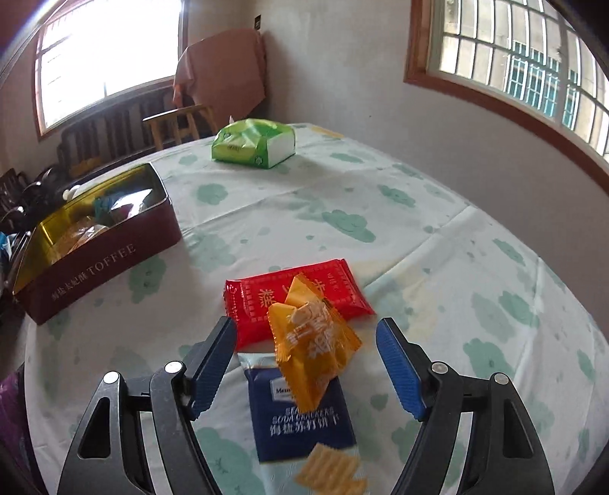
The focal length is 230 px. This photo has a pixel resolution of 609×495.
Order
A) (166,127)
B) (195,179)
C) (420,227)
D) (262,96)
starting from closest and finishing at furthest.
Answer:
1. (420,227)
2. (195,179)
3. (262,96)
4. (166,127)

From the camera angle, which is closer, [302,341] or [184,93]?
[302,341]

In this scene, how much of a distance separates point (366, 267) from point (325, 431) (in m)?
0.150

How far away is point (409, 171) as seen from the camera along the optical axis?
1.347 ft

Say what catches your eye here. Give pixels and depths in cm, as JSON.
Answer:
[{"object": "orange packet", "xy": [313, 342], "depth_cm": 11.5}]

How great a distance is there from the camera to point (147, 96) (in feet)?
5.422

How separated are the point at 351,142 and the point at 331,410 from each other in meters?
0.557

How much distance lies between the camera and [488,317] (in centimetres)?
17.5

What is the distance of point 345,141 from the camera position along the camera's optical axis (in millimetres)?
521

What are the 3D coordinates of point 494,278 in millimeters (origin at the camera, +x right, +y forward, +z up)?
(225, 213, -24)

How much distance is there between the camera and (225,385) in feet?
0.434

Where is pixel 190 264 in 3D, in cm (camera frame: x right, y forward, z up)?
(-11.2, 20.8, -0.6)

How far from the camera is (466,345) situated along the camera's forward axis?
0.155m

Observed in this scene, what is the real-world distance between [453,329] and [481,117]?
39.53 inches

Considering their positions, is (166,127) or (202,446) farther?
(166,127)

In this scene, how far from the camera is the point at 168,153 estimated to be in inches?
18.07

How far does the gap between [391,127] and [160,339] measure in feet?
4.307

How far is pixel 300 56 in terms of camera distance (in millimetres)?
1313
